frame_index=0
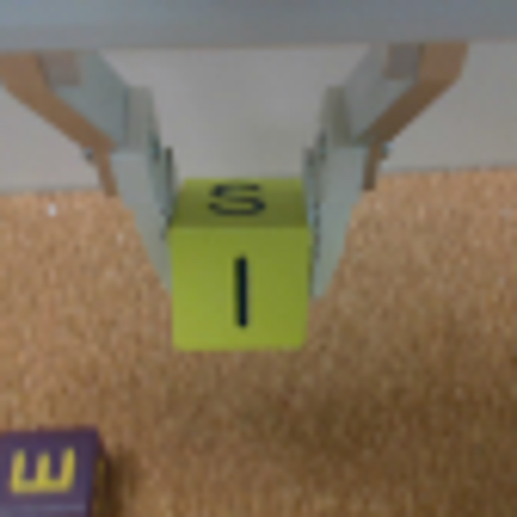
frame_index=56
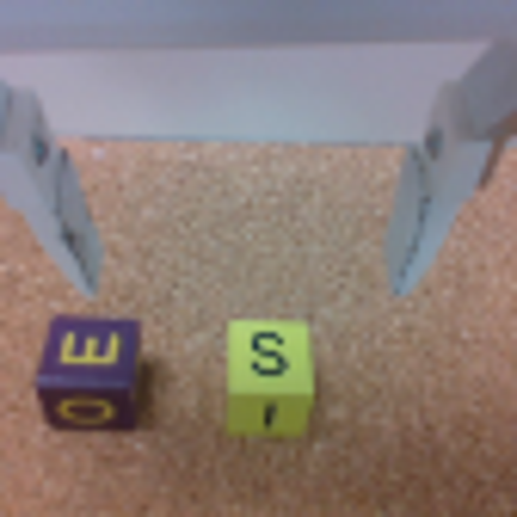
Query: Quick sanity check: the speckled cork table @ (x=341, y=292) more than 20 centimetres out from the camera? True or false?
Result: true
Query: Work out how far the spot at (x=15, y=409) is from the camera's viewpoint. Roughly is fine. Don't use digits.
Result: twenty-eight centimetres
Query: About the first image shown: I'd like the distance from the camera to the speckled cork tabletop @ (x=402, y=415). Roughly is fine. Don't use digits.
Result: twenty-nine centimetres
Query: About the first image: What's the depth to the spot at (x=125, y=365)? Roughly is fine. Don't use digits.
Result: thirty centimetres
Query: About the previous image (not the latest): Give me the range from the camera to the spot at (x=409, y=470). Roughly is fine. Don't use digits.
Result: twenty-eight centimetres
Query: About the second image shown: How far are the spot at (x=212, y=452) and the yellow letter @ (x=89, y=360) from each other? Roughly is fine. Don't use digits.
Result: six centimetres
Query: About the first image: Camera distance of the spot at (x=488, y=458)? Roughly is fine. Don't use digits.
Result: twenty-eight centimetres
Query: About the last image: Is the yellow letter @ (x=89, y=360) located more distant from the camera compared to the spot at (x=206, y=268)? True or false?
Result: false
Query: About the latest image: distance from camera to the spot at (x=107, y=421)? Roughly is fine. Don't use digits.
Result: twenty-seven centimetres
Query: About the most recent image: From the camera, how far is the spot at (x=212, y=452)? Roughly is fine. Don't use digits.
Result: twenty-seven centimetres
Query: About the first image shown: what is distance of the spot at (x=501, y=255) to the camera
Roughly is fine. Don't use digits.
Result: thirty-five centimetres
